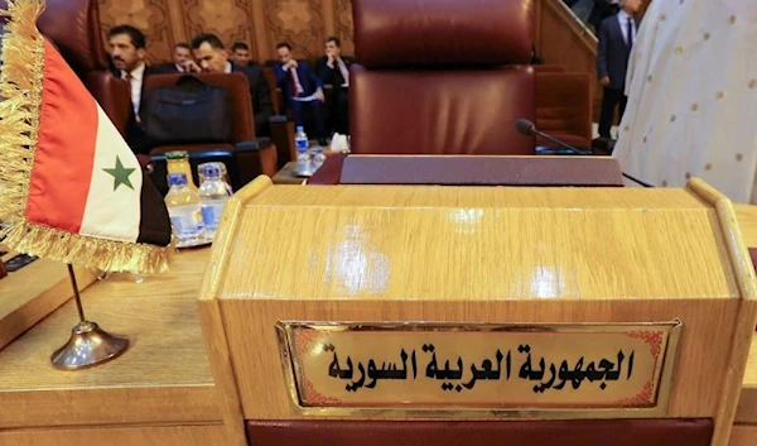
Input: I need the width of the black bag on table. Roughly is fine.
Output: about 0.34 m
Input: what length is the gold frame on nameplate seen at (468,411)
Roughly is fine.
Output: about 0.39 m
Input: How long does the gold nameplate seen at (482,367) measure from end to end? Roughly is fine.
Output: about 0.39 m
